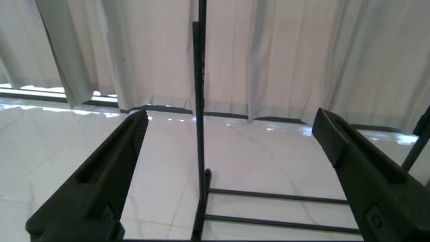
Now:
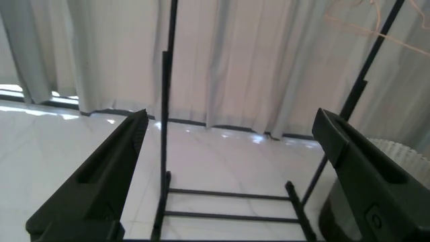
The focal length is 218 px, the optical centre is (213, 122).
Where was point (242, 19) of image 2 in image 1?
out of view
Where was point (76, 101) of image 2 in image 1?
[116, 99]
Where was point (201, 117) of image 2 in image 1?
[242, 110]
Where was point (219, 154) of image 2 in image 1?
[264, 149]
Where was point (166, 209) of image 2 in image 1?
[207, 212]
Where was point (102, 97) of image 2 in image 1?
[139, 94]
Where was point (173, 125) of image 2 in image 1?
[212, 119]
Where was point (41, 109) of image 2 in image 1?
[86, 108]
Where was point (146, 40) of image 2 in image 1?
[179, 29]
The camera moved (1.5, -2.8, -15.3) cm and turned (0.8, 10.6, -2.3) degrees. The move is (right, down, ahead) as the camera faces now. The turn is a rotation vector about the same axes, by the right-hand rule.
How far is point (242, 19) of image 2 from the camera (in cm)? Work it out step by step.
Match in image 1: out of view, so can't triangulate
Depth ≈ 142.8 cm
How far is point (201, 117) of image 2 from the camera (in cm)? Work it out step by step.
Match in image 1: (242, 110)
Lens distortion: small
Without the rotation = (242, 110) rotated by (-0.8, -10.6, 2.3) degrees = (202, 113)
Parallax in y = 113 - 117 = -4 px, too small to triangulate
Depth ≈ 175.2 cm
